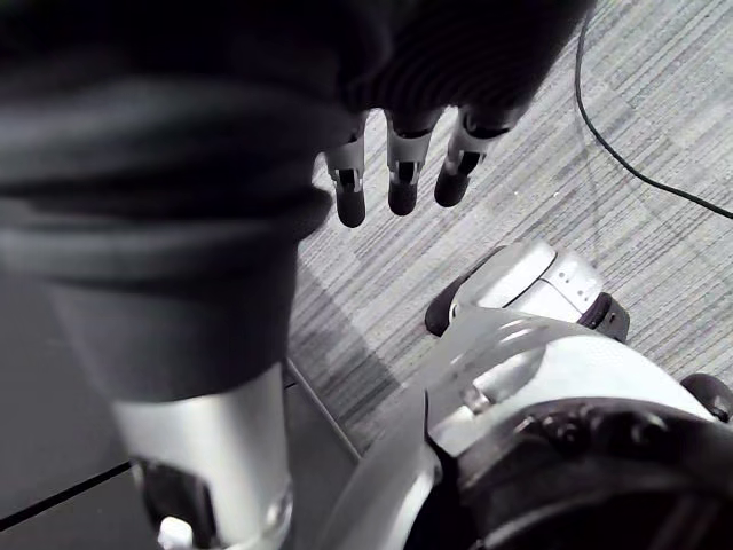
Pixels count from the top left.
> What distance is the surface at (726, 335) from the camera at? Roughly is fine.
51 centimeters
> Which of the surface at (152, 298) and the surface at (380, 411) is the camera farther from?
the surface at (380, 411)
> Which is nearest the camera out of the surface at (57, 71) and the surface at (395, 321)?
the surface at (57, 71)
> Find the depth of the surface at (576, 222). Roughly is fine.
57 centimeters
> Could you check if the surface at (22, 344) is closer to the camera than 10 centimeters? Yes or no?
no
